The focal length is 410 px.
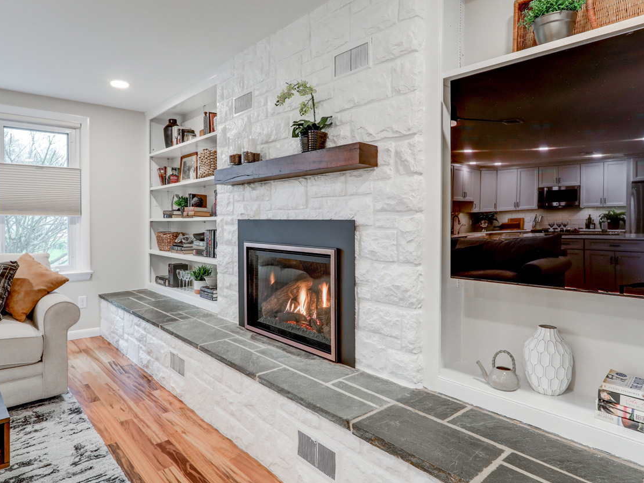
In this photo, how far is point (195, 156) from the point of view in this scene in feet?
13.0

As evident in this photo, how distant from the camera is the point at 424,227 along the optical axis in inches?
73.4

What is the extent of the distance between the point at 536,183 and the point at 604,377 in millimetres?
791

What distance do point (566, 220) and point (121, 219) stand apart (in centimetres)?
411

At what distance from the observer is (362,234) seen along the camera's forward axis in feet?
6.81

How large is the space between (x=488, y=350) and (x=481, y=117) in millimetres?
1049

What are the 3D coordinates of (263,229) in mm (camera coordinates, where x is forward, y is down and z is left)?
(2662, -82, 383)

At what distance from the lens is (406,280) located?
189 centimetres

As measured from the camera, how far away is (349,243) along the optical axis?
6.98 ft

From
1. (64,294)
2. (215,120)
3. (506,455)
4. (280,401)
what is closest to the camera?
(506,455)

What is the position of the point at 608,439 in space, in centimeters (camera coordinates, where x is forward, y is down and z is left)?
(146, 66, -96)

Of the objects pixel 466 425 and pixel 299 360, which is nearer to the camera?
pixel 466 425

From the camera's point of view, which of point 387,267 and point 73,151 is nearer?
point 387,267

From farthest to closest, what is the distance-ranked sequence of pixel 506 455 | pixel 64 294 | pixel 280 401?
pixel 64 294 > pixel 280 401 > pixel 506 455

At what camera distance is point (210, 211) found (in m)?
3.94

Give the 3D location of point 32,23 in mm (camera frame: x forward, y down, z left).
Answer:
(2337, -1314, 1743)

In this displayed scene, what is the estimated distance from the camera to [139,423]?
95.2 inches

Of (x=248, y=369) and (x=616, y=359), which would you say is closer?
(x=616, y=359)

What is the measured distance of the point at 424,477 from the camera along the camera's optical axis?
140 cm

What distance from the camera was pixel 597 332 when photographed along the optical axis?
5.48 feet

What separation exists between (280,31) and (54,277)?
2403 millimetres

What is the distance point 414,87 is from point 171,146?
2865 millimetres

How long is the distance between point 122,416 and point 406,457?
190cm
